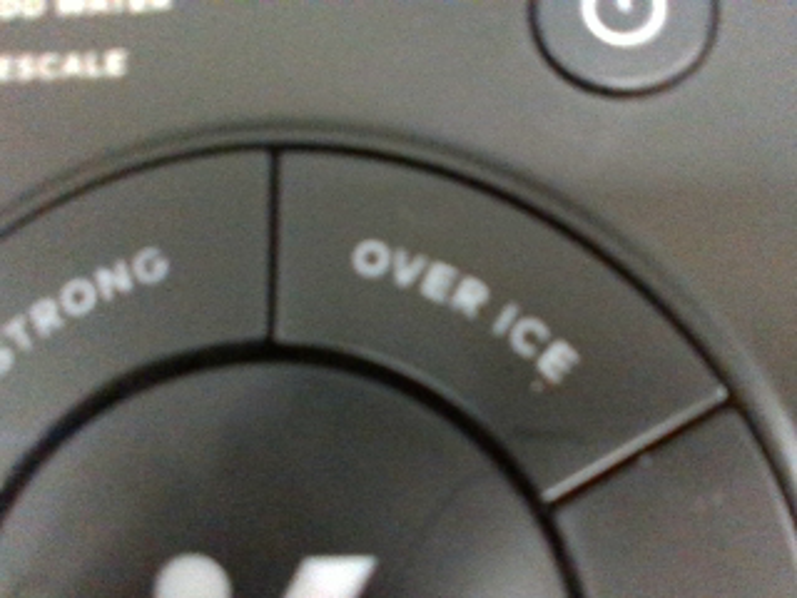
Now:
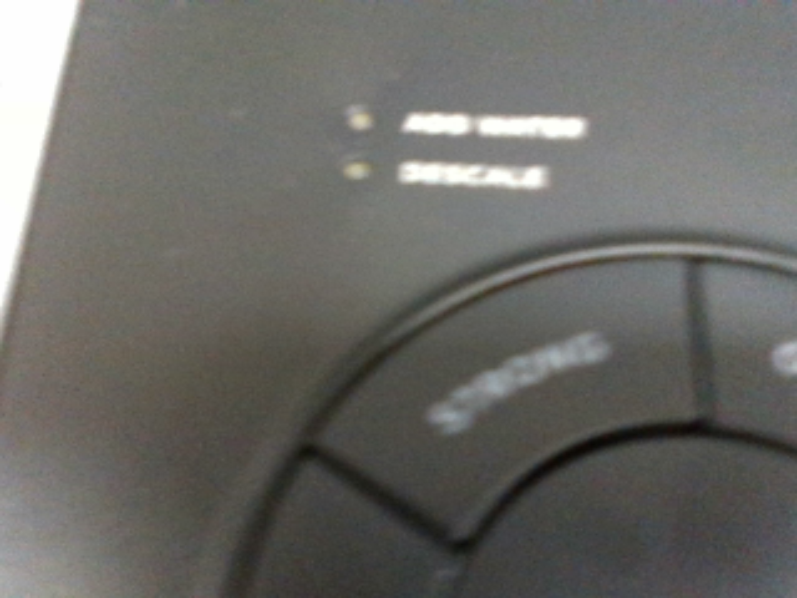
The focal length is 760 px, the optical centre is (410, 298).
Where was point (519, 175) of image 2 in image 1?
[99, 61]
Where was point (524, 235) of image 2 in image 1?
[99, 134]
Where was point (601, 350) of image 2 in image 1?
[161, 267]
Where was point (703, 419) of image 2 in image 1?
[272, 337]
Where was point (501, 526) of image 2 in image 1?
[39, 478]
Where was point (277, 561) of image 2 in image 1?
out of view
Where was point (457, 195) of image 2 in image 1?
[29, 92]
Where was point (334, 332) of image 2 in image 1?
out of view
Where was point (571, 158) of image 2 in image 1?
[159, 34]
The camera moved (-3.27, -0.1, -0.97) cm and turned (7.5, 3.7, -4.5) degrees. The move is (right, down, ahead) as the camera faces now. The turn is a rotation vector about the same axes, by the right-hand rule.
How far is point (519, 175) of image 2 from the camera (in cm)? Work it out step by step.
Same point in image 1: (99, 61)
Lens distortion: small
With the camera's turn undone = (99, 61) rotated by (-7.5, -3.7, 4.5) degrees = (68, 136)
Parallax in x = 68 - 519 = -451 px
Pixels from centre = 68 - 410 = -342 px
Depth = (focal length * move right - pixels from centre * move ahead) / parallax = (760 * (-3.27) - (-342) * (-0.97)) / (-451) = (-2485.2 - 331.74) / (-451) = -2816.94 / (-451) = 6.2 cm
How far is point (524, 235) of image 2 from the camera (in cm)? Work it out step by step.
Same point in image 1: (99, 134)
Lens distortion: small
With the camera's turn undone = (99, 134) rotated by (-7.5, -3.7, 4.5) degrees = (58, 207)
Parallax in x = 58 - 524 = -466 px
Pixels from centre = 58 - 410 = -352 px
Depth = (focal length * move right - pixels from centre * move ahead) / parallax = (760 * (-3.27) - (-352) * (-0.97)) / (-466) = (-2485.2 - 341.44) / (-466) = -2826.64 / (-466) = 6.1 cm
